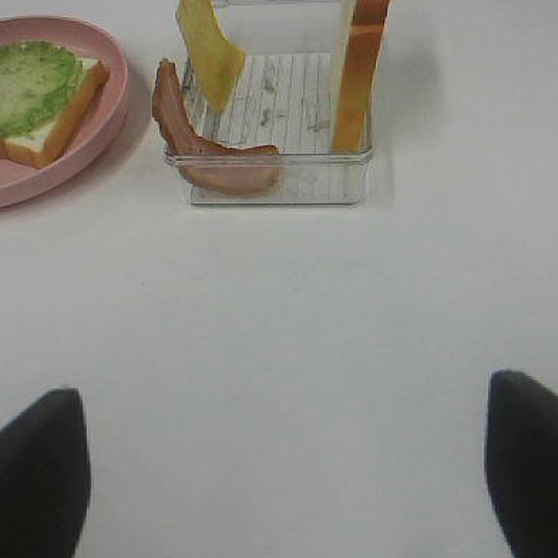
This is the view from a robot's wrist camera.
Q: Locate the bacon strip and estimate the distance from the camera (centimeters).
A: column 212, row 157, 44.6cm
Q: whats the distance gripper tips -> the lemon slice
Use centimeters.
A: Not in the image.
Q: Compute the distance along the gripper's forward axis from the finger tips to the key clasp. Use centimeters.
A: Not in frame.
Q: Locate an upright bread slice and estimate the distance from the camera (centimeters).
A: column 369, row 30, 42.4cm
